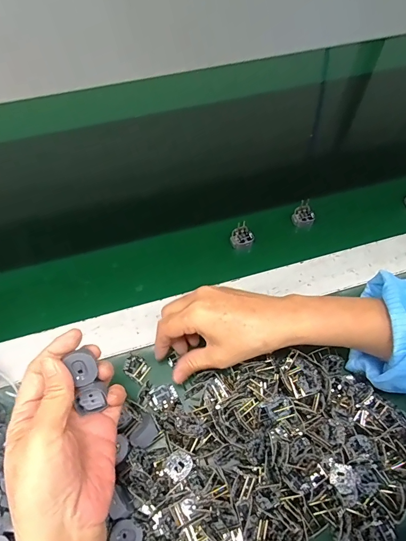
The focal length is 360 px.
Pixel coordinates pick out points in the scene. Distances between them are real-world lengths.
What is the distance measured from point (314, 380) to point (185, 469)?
14.5 cm

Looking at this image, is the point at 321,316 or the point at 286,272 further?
the point at 286,272

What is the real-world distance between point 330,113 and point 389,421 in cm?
76.9

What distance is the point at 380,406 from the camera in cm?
33.5

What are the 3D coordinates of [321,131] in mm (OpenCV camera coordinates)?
(306, -351, 959)

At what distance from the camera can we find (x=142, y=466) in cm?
31.4

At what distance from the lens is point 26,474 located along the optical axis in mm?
217

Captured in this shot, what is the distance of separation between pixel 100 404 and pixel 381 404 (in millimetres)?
266

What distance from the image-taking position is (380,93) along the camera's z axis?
115.0 cm

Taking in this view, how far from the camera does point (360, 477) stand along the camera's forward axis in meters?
0.292

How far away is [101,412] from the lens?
291 mm

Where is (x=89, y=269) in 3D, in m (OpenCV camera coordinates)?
(-0.139, 0.002, 0.453)

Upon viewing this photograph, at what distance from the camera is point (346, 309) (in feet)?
1.040

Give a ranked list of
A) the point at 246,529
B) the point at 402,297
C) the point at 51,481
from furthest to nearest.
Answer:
the point at 402,297 → the point at 246,529 → the point at 51,481

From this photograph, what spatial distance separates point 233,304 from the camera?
313mm

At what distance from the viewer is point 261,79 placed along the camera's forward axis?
0.990 m

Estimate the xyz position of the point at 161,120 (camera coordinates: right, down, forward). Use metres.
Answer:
(-0.093, -0.339, 0.884)

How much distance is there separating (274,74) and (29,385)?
96.5 cm

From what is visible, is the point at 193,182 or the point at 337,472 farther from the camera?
the point at 193,182

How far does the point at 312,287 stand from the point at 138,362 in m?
0.214

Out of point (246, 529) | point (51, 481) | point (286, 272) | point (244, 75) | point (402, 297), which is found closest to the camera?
point (51, 481)
